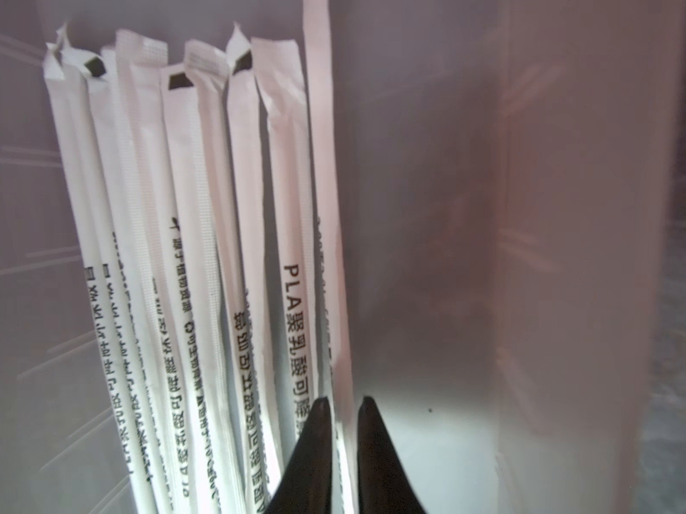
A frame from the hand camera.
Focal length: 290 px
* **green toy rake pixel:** no green toy rake in this image
